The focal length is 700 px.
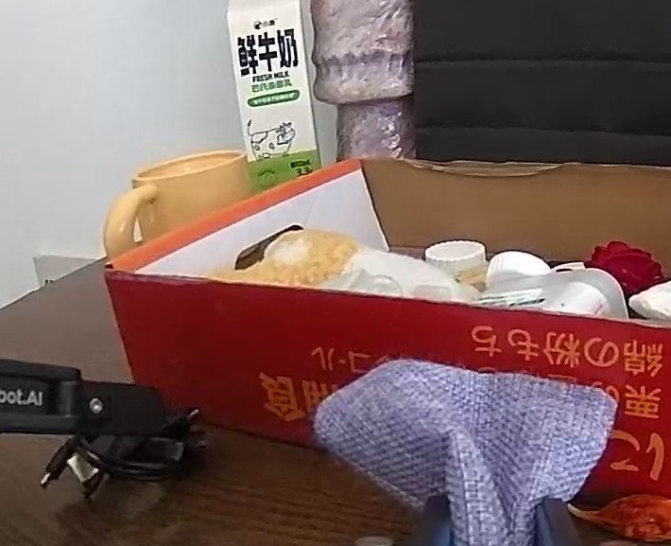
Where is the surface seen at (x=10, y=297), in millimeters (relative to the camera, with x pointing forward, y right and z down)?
(1500, -755, 37)

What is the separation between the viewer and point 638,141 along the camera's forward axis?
538mm

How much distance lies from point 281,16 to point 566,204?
15.02 inches

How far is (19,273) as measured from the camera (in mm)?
1445

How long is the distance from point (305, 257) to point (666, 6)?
0.373 meters

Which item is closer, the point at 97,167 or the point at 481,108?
the point at 481,108

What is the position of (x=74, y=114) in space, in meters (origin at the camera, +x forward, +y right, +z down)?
(1.161, -0.468, -0.279)

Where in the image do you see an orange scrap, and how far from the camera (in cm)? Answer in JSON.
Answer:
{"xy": [645, 518], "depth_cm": 19.1}

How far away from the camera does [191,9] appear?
0.933m

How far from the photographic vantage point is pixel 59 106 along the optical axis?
3.879 ft

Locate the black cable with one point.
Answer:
(135, 461)

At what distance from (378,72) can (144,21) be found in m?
0.507

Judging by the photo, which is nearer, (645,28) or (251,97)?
(645,28)

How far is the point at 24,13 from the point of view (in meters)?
1.180

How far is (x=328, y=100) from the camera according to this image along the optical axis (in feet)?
2.291

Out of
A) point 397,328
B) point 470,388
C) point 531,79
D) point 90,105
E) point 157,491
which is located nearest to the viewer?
point 470,388

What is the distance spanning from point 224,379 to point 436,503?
170mm

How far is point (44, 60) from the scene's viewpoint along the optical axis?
1.175m

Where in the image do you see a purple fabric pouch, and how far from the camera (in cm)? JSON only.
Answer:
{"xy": [485, 451], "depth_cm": 14.0}

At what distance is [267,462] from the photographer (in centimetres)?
27.2
